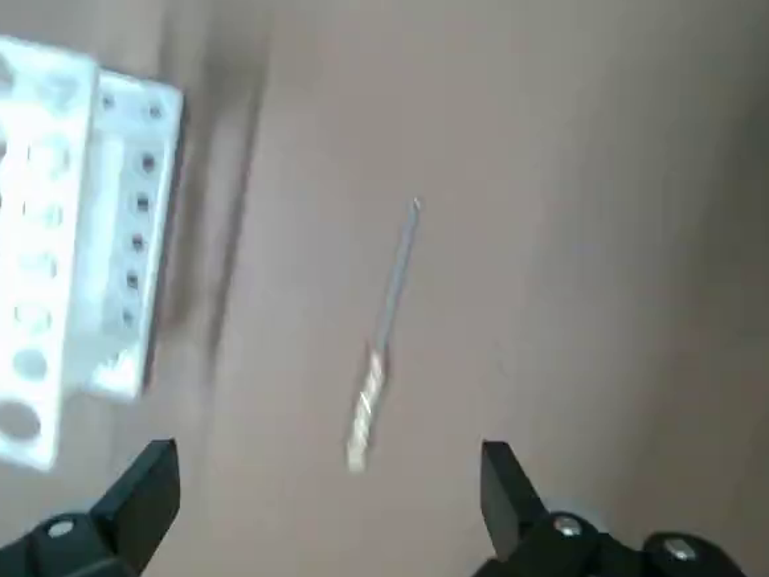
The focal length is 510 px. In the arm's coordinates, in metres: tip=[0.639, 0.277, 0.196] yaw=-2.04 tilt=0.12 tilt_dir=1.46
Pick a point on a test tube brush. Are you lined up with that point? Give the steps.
Test tube brush: pixel (383, 336)
Where the gripper would land: (382, 303)
Error right in the image ~ 0.000 m
Error up in the image ~ -0.024 m
Image right, in the arm's axes = (cos(yaw), sin(yaw)) = (cos(-2.04), sin(-2.04)) = (-0.452, -0.892)
Image up, in the arm's axes = (-sin(yaw), cos(yaw)) = (0.892, -0.452)
Move = error right * image right + error up * image up = 0.000 * (-0.452, -0.892) + (-0.024) * (0.892, -0.452) = (-0.021, 0.011) m
New position = tip + move = (0.639, 0.277) + (-0.021, 0.011) = (0.618, 0.288) m
Length of the move = sqrt((-0.021)**2 + 0.011**2) = 0.024 m
Lined up (within 0.02 m)? 0.024 >= 0.02, so no
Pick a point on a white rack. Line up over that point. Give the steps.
White rack: pixel (43, 232)
Where the gripper would land: (382, 303)
Error right in the image ~ -0.168 m
Error up in the image ~ 0.056 m
Image right, in the arm's axes = (cos(yaw), sin(yaw)) = (cos(-2.04), sin(-2.04)) = (-0.452, -0.892)
Image up, in the arm's axes = (-sin(yaw), cos(yaw)) = (0.892, -0.452)
Move = error right * image right + error up * image up = -0.168 * (-0.452, -0.892) + 0.056 * (0.892, -0.452) = (0.126, 0.125) m
New position = tip + move = (0.639, 0.277) + (0.126, 0.125) = (0.765, 0.402) m
Length of the move = sqrt(0.126**2 + 0.125**2) = 0.177 m
Already lined up (within 0.02 m)? 0.177 >= 0.02, so no
